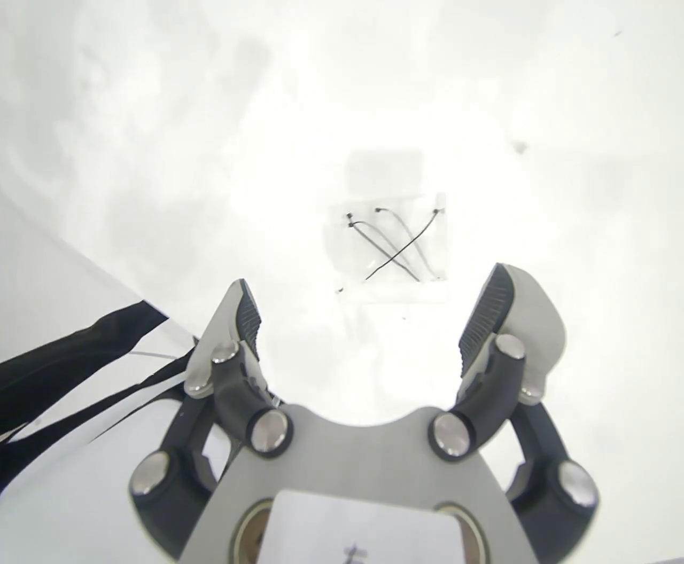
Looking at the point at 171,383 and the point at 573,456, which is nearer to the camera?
the point at 573,456

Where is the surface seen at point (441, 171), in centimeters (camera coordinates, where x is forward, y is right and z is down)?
(20.9, 7.0, -8.2)

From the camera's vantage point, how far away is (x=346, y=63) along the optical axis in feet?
0.650

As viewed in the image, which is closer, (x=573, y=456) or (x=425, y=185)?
(x=425, y=185)

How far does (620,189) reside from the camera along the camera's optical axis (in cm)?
18.5

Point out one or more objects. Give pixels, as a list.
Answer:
- zip ties [393,249]
- clear square packet [428,290]

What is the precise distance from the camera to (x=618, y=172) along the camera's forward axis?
0.182 metres

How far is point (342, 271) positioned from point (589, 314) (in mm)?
238

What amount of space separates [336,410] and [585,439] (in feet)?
0.958

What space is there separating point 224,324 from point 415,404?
0.939ft

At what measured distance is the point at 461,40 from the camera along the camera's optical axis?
0.581 ft

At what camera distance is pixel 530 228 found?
0.207m

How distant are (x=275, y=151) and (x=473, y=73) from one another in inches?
7.19

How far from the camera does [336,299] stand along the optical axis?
0.276 metres

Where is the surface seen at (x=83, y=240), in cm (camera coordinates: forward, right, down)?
(32.6, -38.3, -3.2)

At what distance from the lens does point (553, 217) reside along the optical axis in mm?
201

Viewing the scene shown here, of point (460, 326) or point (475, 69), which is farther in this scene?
point (460, 326)

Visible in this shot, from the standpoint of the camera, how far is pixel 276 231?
0.866 feet
